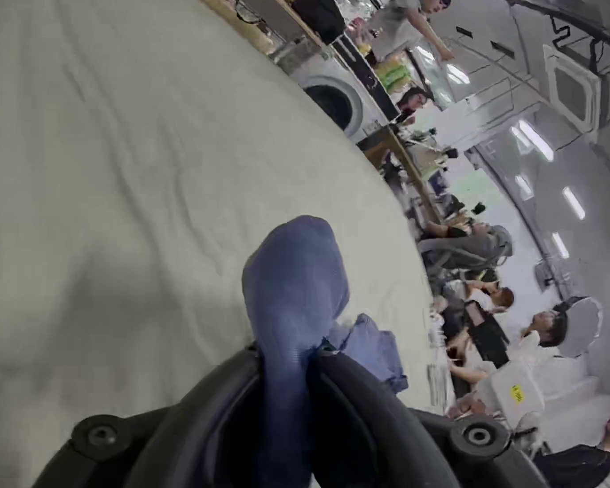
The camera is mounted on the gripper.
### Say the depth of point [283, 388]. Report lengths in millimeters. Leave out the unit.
82

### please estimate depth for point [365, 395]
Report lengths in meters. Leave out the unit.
0.068

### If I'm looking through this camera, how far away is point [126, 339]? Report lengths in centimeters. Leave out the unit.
15.0

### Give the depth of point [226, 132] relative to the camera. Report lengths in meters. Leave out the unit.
0.343

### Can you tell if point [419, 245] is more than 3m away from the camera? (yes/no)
No.

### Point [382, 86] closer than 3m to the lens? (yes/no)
Yes.

